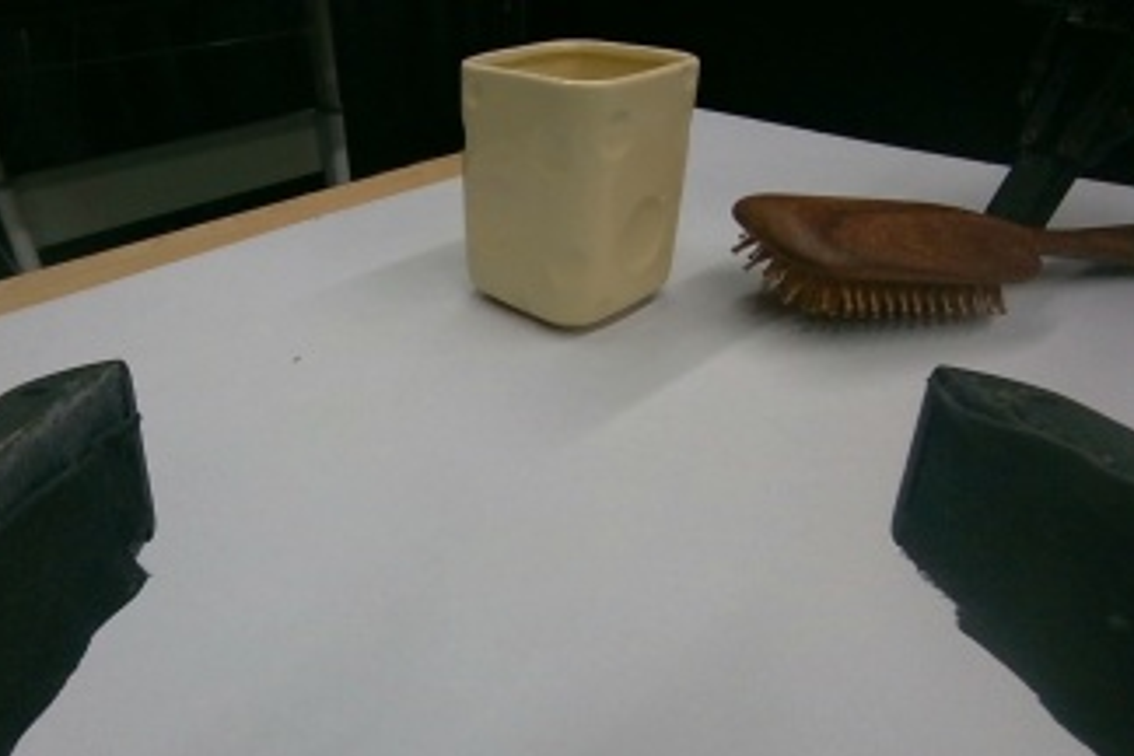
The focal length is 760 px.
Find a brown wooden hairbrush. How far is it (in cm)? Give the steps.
Location: (883, 239)
Edge pixels: (959, 316), (965, 211)
Size in the image = √((965 − 959)² + (316 − 211)²) = 105 px
True size ≈ 4.7 cm
Depth = focal length × true size ÷ size in the image = 760 × 4.7 ÷ 105 = 34.0 cm
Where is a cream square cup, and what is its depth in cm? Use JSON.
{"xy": [579, 173], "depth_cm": 30.2}
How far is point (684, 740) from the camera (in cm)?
18.3
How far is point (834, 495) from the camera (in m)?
0.256
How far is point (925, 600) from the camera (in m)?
0.217
